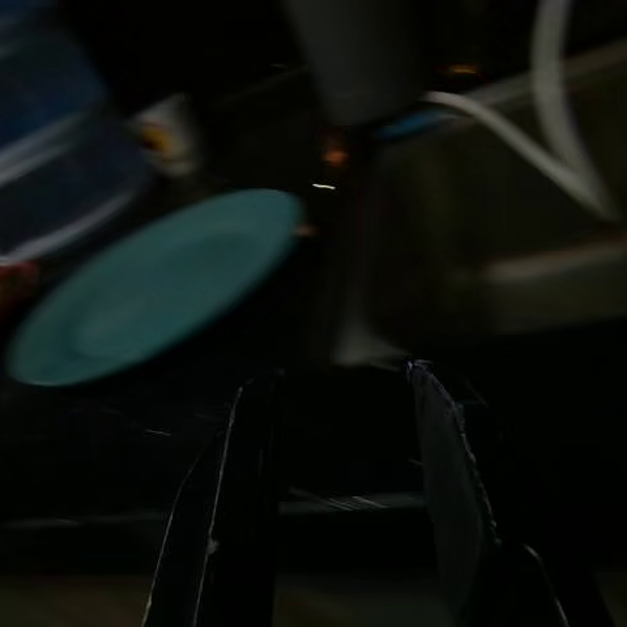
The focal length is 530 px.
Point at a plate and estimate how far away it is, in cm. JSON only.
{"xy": [156, 288], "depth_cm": 38.9}
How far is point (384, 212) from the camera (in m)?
0.465
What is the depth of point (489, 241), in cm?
57.0
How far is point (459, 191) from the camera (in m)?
0.544
